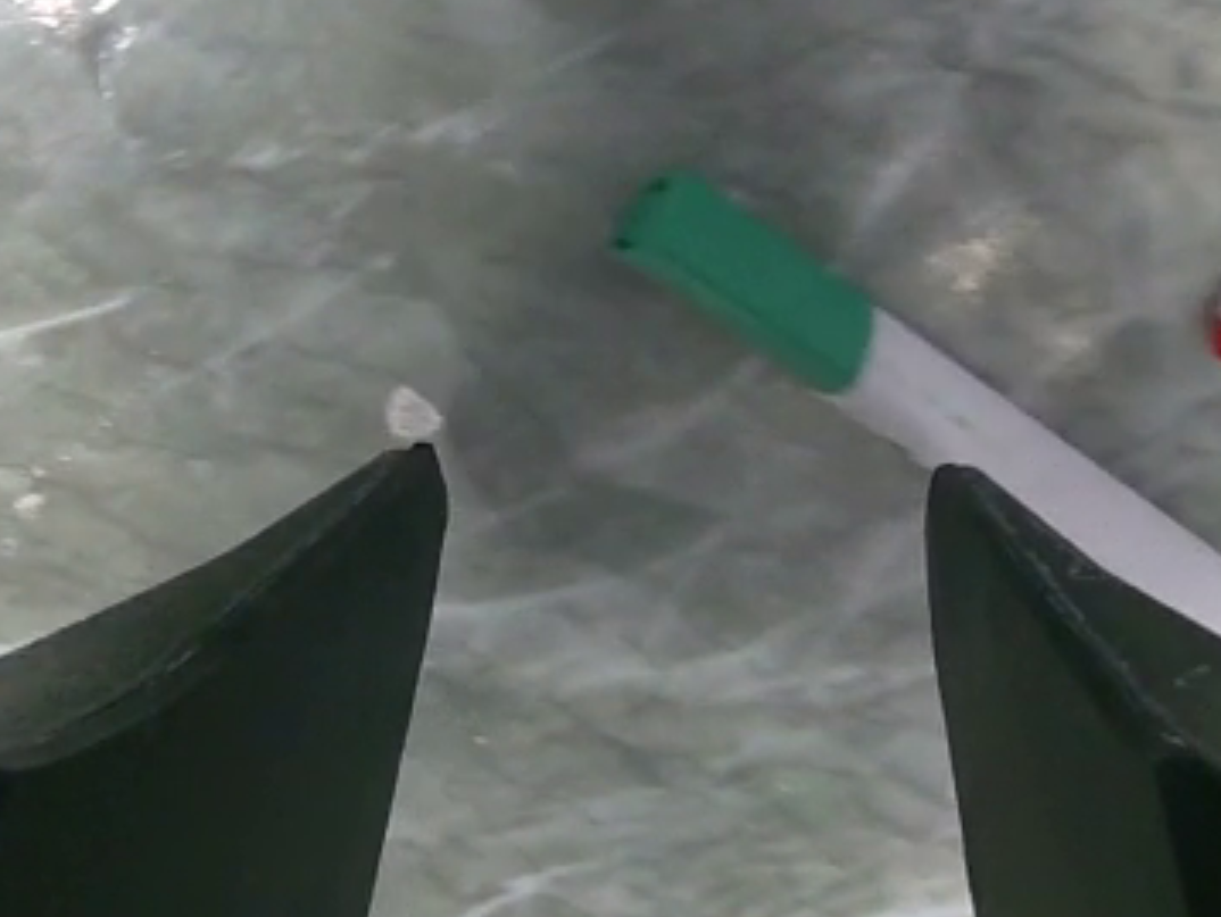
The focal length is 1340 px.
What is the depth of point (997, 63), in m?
0.15
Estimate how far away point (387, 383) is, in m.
0.15
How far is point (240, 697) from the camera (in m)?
0.09
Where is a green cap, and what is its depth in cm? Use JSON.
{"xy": [690, 236], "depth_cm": 14.7}
